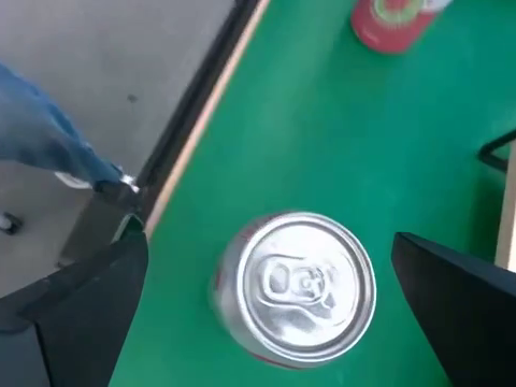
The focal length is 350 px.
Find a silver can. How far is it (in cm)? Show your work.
Pixel: (294, 284)
Edges: (239, 233), (352, 345)
Apparent size = √((352 − 239)² + (345 − 233)²) = 159 px
Real size ≈ 5.8 cm
Distance from the camera = focal length × real size / apparent size = 350 × 5.8 / 159 = 12.8 cm
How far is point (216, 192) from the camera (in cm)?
26.4
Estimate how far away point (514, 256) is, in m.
0.229
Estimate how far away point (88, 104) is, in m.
1.129
